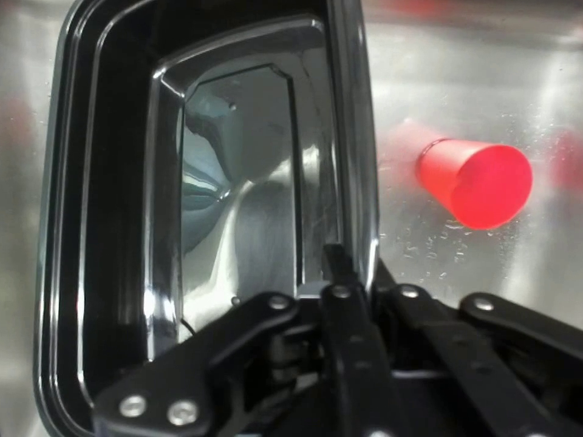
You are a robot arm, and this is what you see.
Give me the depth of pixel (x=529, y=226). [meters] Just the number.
0.491
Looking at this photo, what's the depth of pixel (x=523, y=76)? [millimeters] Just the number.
435
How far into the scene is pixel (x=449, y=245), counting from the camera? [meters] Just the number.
0.490
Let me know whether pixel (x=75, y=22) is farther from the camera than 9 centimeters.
Yes.
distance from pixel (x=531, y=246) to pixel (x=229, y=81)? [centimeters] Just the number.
40.6
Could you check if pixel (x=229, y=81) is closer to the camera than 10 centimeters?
No.
